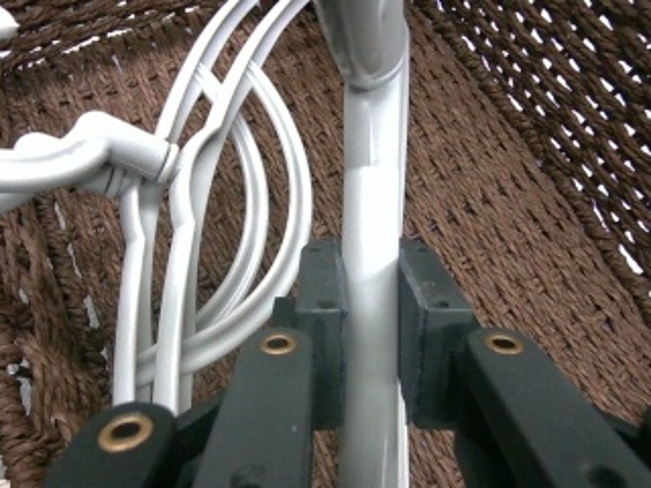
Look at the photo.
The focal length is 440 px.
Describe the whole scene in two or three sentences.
A dark gripper with brass-colored rings on its fingers reaches into a brown woven container. A shiny white bar runs between its jaws. More white, curved, tube-like pieces lie to the left.

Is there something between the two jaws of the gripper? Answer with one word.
Yes

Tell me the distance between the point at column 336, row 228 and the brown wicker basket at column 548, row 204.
0.111 m

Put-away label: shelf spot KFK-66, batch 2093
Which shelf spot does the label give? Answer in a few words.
Shelf spot KFK-66

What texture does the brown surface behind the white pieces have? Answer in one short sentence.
It has a woven texture made of twisted, rope-like strands.

